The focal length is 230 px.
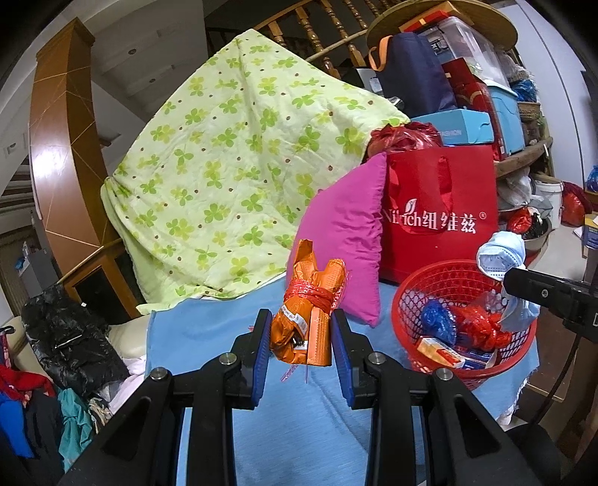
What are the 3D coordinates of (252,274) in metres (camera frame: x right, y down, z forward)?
(-0.199, 0.080, 0.984)

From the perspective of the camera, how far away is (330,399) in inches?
13.43

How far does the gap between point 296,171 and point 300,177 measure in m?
0.030

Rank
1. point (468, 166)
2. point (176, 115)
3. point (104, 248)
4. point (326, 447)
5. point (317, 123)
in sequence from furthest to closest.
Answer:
point (176, 115) > point (104, 248) > point (317, 123) > point (468, 166) > point (326, 447)

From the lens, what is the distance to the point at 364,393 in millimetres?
66

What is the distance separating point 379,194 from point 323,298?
1.370ft

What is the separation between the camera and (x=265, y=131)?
2.800ft

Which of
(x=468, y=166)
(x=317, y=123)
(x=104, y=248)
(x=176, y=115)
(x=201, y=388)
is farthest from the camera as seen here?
(x=176, y=115)

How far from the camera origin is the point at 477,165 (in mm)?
294

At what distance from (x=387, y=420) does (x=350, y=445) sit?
308mm

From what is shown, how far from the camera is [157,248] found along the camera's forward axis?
916 millimetres

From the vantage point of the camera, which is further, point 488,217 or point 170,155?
point 170,155

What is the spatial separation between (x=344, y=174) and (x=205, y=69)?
3.373ft

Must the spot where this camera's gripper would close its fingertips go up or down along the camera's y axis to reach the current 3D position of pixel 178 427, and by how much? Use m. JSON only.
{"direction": "down", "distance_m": 0.025}

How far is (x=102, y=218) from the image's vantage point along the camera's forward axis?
2.771ft

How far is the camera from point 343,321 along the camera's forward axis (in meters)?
0.107

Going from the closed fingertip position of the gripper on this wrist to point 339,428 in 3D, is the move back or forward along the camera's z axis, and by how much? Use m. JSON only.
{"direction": "forward", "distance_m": 0.150}

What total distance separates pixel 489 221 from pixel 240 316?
0.718 metres

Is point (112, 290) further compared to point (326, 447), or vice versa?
point (112, 290)

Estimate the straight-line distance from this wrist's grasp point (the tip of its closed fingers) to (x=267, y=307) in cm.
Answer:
59.4

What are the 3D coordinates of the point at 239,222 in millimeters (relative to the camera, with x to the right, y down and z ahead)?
(-286, -165, 1071)

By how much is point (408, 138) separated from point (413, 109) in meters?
0.287

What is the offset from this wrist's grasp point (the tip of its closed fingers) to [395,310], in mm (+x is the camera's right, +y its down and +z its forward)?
(139, 42, 170)

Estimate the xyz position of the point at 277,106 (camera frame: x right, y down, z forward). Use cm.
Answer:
(-8.6, -61.4, 79.0)

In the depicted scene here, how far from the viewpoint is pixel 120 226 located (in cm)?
91.9

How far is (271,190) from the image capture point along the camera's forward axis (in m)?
1.043
